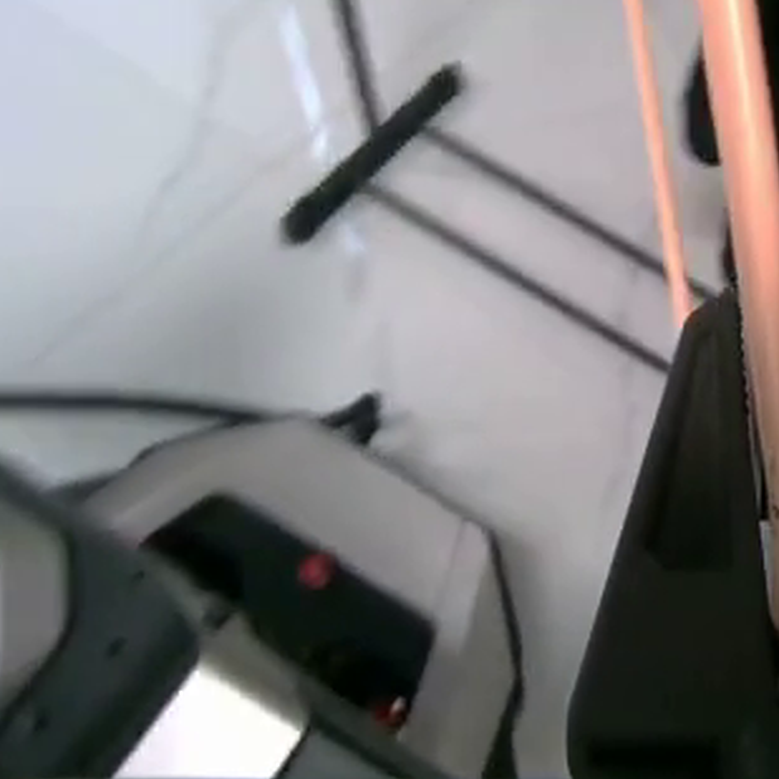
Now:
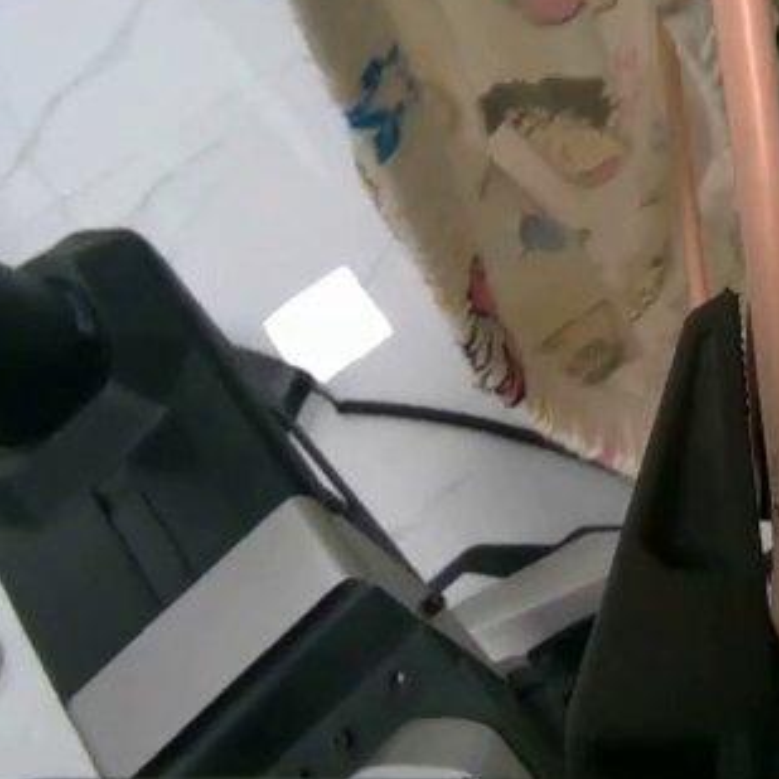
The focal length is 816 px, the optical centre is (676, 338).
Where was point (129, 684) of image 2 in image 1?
out of view
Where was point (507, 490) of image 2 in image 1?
[78, 464]
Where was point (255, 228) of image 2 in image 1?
out of view
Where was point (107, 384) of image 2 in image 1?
out of view
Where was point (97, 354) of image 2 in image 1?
out of view
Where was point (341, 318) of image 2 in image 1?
out of view
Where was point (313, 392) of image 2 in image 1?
out of view
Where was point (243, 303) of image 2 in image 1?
out of view
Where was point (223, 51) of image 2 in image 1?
out of view
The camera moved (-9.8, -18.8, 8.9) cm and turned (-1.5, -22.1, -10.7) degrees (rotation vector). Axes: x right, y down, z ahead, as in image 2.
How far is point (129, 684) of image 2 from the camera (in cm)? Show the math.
In image 1: out of view, so can't triangulate
Depth by eye ~ 36.9 cm
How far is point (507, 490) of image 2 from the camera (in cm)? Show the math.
In image 1: (78, 464)
Lens distortion: too large to triangulate
Depth by eye ~ 114.5 cm
